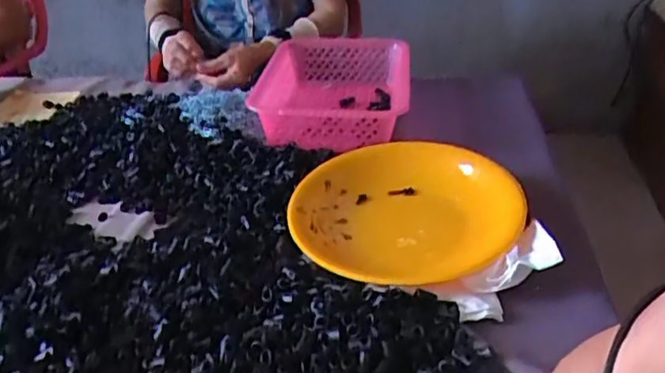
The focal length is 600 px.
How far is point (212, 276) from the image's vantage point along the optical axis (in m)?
0.564

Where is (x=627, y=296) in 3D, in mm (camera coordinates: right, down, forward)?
(785, 294, 1589)

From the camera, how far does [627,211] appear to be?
5.226ft

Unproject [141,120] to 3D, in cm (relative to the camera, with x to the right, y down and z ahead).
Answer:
(-27.0, -9.3, 84.2)

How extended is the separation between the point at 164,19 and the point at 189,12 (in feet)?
0.189

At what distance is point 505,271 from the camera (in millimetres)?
554

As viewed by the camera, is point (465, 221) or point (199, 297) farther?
point (465, 221)

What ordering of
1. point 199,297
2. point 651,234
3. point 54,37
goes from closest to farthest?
point 199,297
point 651,234
point 54,37

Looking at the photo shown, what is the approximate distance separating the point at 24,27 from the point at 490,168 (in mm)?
1123

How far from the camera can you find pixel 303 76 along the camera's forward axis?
3.417ft

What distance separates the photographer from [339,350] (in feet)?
1.591

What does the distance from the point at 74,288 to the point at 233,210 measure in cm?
19.0

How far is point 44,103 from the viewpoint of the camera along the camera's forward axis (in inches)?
39.66

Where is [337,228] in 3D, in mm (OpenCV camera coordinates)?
(6, 47, 662)

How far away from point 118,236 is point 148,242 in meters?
0.039

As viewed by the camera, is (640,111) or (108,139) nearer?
(108,139)

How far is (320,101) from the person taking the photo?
102.2cm

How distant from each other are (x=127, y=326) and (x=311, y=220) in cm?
22.1

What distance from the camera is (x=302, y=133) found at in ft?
2.663

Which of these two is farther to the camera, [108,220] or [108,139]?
[108,139]

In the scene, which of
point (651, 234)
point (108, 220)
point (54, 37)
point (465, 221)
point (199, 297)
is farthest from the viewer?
point (54, 37)

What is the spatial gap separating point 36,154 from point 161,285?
376 millimetres

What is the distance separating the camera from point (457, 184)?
0.680 metres
